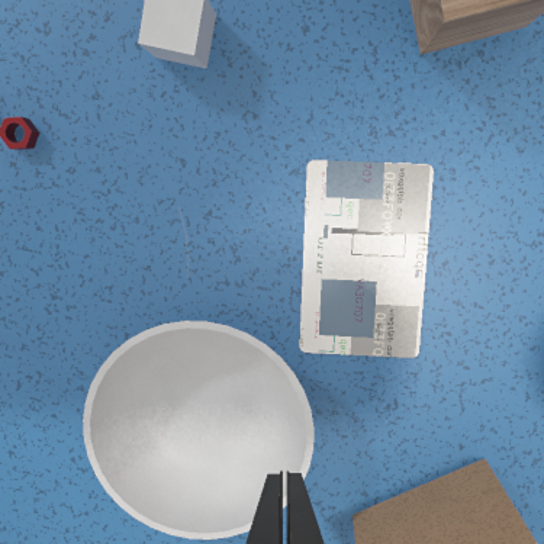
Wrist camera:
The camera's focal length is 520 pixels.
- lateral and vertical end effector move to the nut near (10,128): 11.7 cm left / 11.4 cm up
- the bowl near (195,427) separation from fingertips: 9.9 cm
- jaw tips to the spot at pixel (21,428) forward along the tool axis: 9.8 cm
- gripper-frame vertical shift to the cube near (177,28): 14.8 cm up
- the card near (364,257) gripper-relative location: 3.6 cm right / 5.9 cm up / 8.3 cm forward
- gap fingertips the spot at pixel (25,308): 15.7 cm
